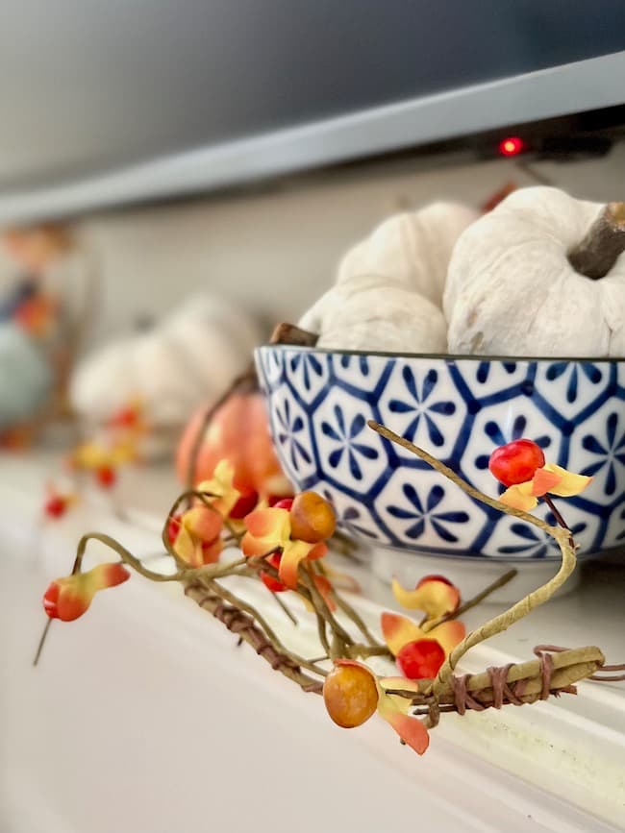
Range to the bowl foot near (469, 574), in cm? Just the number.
42.9
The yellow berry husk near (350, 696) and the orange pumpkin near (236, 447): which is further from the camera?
orange pumpkin
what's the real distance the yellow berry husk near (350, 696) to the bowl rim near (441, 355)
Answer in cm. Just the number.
11.4
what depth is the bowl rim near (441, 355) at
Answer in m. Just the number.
0.390
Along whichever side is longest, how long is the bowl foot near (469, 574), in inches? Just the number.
2.9
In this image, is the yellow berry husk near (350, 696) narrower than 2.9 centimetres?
Yes
